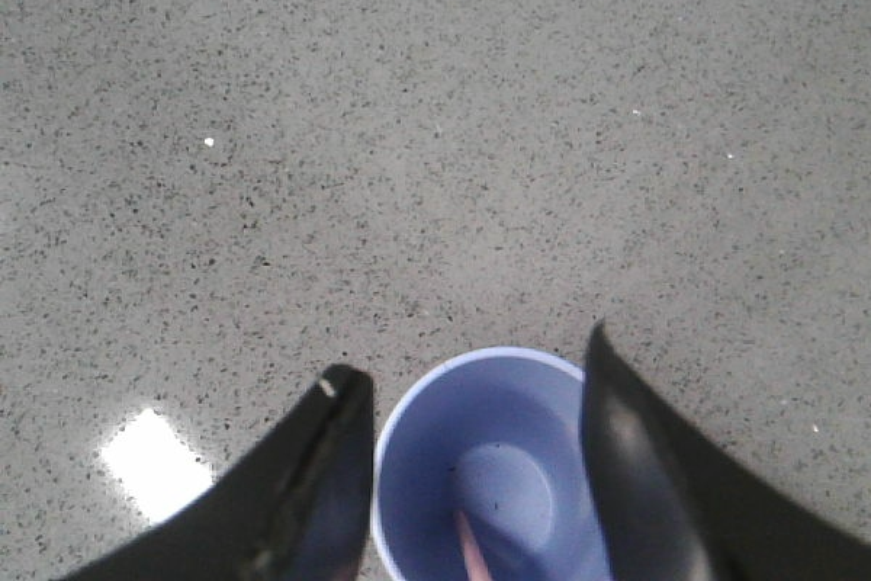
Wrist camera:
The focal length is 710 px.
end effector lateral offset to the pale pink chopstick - left 0.3 centimetres
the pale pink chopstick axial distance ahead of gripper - 12.4 centimetres
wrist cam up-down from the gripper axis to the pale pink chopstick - down 14.2 centimetres
